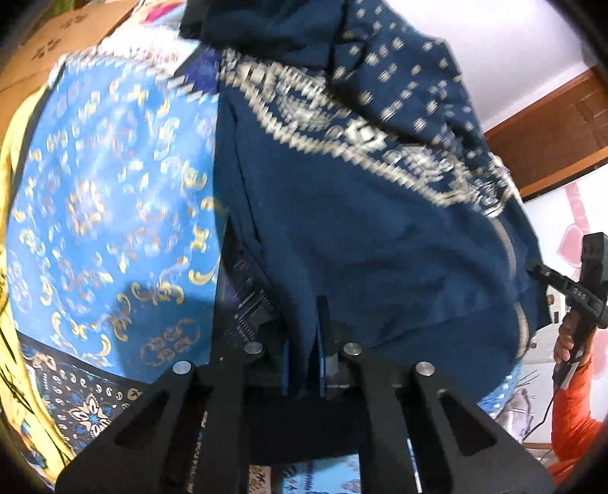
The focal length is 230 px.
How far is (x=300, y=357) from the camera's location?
9.1 centimetres

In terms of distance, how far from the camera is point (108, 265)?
9.6 cm

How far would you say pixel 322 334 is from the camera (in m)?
0.08

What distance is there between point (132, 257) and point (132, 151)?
0.201ft

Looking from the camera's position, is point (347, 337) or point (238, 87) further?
point (238, 87)

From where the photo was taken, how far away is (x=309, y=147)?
151 millimetres

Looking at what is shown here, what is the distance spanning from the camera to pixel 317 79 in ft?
0.60

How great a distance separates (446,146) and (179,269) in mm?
263

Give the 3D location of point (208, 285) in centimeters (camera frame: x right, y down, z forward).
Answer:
(-5.5, 2.3, 12.4)

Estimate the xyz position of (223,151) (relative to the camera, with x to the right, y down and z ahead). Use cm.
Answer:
(-5.1, -5.9, 13.3)

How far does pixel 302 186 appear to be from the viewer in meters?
0.14

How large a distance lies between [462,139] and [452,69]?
94 millimetres

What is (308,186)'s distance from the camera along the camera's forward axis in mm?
142

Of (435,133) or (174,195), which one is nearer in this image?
(174,195)

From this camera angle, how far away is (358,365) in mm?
68

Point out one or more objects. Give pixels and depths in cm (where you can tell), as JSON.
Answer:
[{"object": "brown cardboard box", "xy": [57, 49]}, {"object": "wooden door", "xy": [551, 125]}, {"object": "large navy garment", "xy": [372, 236], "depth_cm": 14.5}]

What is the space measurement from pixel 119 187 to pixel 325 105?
168 millimetres

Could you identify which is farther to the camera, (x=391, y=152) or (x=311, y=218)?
(x=391, y=152)
